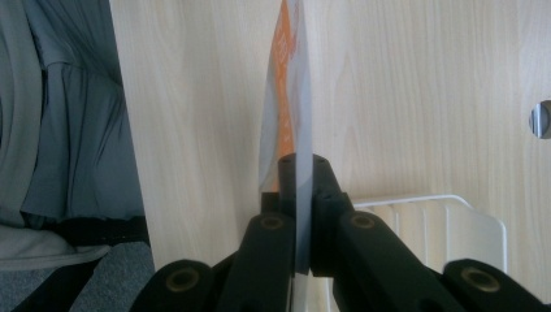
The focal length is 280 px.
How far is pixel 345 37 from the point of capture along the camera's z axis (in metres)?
0.33

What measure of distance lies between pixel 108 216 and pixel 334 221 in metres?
0.44

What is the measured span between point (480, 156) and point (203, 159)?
1.165 ft

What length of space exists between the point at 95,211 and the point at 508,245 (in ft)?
1.95

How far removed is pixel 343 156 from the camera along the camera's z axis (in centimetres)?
34.9

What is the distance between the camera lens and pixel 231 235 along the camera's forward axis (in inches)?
13.69

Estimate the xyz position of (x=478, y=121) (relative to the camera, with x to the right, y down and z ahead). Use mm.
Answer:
(262, -44, 361)

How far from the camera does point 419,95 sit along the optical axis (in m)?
0.35

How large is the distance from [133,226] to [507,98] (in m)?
0.59

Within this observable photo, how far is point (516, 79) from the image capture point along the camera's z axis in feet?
1.18

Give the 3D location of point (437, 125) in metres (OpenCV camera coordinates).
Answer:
(0.206, -0.038, 0.356)

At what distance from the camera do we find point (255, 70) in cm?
32.9

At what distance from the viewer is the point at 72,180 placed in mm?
393

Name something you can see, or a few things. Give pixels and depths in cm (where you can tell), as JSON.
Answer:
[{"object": "pouch", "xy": [286, 98]}, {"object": "tray", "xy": [448, 220], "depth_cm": 31.1}]

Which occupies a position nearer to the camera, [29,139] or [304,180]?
[304,180]

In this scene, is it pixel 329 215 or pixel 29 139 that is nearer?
pixel 329 215

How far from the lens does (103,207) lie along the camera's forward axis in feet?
1.34

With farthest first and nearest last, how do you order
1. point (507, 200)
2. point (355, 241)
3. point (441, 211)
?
point (507, 200)
point (441, 211)
point (355, 241)
